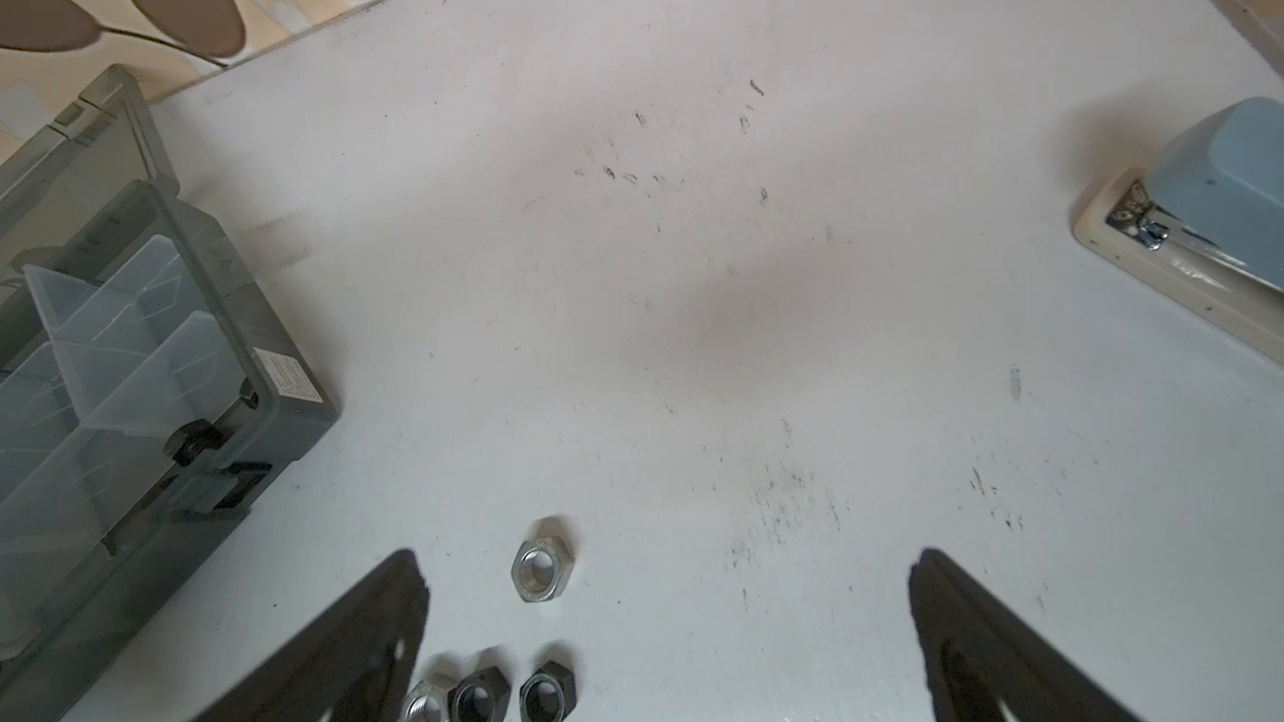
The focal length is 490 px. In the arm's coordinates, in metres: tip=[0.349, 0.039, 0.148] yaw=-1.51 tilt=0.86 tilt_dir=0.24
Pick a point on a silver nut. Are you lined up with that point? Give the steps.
Silver nut: pixel (542, 565)
Where the gripper would land, going straight down: (729, 542)
Error right in the image ~ -0.089 m
Error up in the image ~ -0.012 m
Image right, in the arm's axes = (cos(yaw), sin(yaw)) = (cos(-1.51), sin(-1.51)) = (0.061, -0.998)
Image up, in the arm's axes = (-sin(yaw), cos(yaw)) = (0.998, 0.061)
Move = error right * image right + error up * image up = -0.089 * (0.061, -0.998) + (-0.012) * (0.998, 0.061) = (-0.017, 0.088) m
Target = tip + move = (0.349, 0.039) + (-0.017, 0.088) = (0.332, 0.127) m
Length of the move = sqrt((-0.017)**2 + 0.088**2) = 0.090 m
Lined up (within 0.02 m)? 0.090 >= 0.02, so no
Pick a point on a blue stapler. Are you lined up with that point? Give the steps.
Blue stapler: pixel (1240, 213)
Where the gripper would land, going straight down: (729, 542)
Error right in the image ~ 0.186 m
Error up in the image ~ 0.102 m
Image right, in the arm's axes = (cos(yaw), sin(yaw)) = (cos(-1.51), sin(-1.51)) = (0.061, -0.998)
Image up, in the arm's axes = (-sin(yaw), cos(yaw)) = (0.998, 0.061)
Move = error right * image right + error up * image up = 0.186 * (0.061, -0.998) + 0.102 * (0.998, 0.061) = (0.113, -0.179) m
Target = tip + move = (0.349, 0.039) + (0.113, -0.179) = (0.462, -0.140) m
Length of the move = sqrt(0.113**2 + (-0.179)**2) = 0.212 m
Lined up (within 0.02 m)? 0.212 >= 0.02, so no
